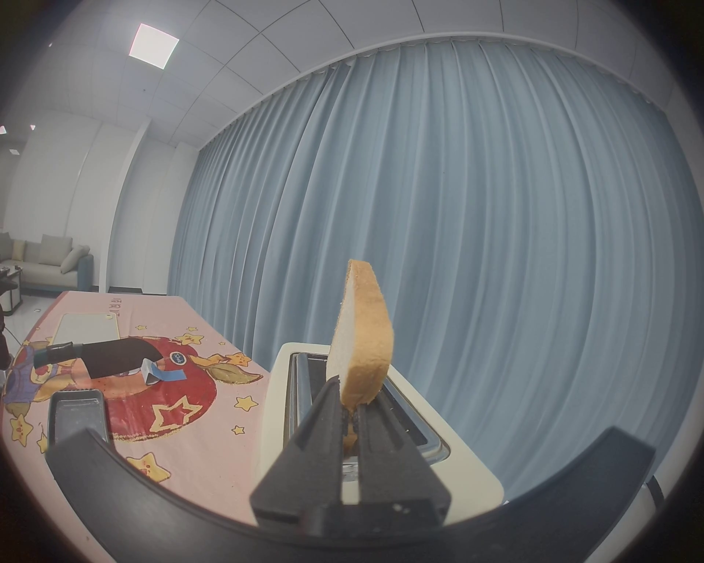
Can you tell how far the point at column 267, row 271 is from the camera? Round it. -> Maybe 43 inches.
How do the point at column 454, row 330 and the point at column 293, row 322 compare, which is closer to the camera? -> The point at column 454, row 330 is nearer.
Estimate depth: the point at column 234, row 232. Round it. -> Around 55 inches.
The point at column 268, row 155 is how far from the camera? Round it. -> The camera is 51 inches from the point at column 268, row 155.
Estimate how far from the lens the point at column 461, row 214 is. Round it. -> About 25 inches.
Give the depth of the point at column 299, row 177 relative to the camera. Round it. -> It's about 42 inches away.
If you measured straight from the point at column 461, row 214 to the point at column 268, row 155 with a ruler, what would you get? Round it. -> ~58 inches
